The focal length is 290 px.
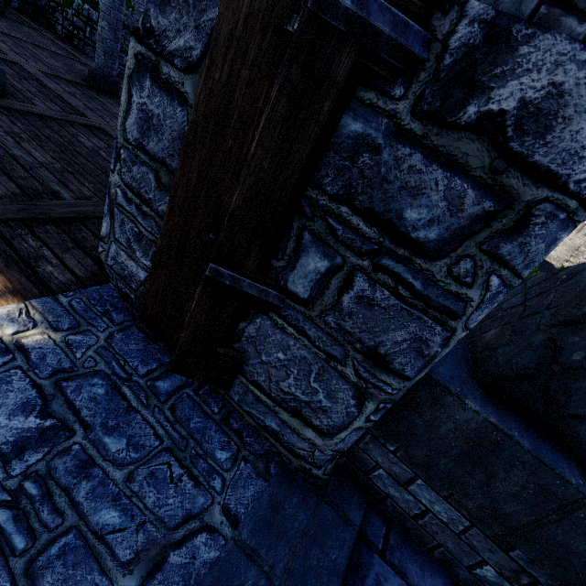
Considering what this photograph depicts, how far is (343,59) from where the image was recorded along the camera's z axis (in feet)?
3.47

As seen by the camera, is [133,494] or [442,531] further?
[442,531]

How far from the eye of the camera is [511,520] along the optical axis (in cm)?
160

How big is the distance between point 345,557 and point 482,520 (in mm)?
819

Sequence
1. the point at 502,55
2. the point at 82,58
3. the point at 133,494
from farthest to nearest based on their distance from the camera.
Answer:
the point at 82,58, the point at 133,494, the point at 502,55

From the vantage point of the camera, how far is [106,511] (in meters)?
1.36

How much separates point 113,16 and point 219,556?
10346mm

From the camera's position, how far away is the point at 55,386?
5.46 ft

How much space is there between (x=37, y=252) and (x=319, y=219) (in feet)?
8.13

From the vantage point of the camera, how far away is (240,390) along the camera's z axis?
193 cm

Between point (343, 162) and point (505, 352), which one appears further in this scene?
point (505, 352)

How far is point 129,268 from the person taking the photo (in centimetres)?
220

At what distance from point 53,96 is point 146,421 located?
703 cm

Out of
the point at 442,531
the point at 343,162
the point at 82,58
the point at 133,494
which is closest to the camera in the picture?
the point at 343,162

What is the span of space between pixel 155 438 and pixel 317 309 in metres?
1.20

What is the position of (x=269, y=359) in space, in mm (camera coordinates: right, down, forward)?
(-139, 395, 1742)

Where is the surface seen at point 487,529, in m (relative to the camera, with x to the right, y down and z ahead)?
(1.12, 1.36, 1.69)

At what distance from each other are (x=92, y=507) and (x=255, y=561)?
82cm

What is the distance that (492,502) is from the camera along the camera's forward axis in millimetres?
1629

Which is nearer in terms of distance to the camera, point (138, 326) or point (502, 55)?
point (502, 55)

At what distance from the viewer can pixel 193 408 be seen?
194 cm

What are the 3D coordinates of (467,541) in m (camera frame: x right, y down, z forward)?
(1.05, 1.50, 1.77)

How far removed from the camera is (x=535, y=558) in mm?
1590
